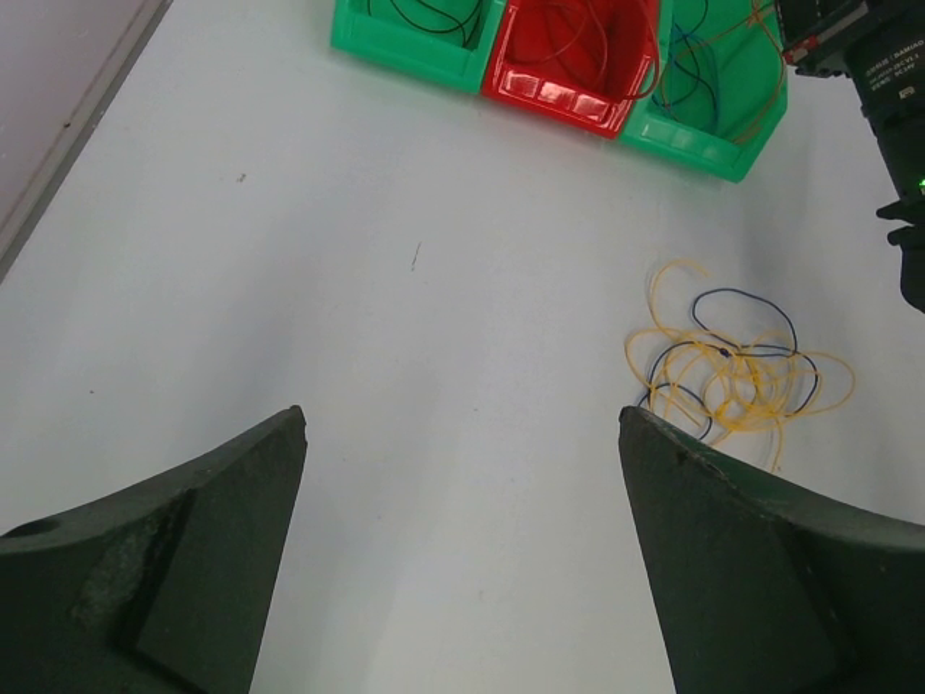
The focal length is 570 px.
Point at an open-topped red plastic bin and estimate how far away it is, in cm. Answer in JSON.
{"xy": [570, 61], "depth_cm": 51.0}
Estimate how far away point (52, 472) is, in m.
0.34
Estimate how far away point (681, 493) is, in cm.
10.7
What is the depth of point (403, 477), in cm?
38.5
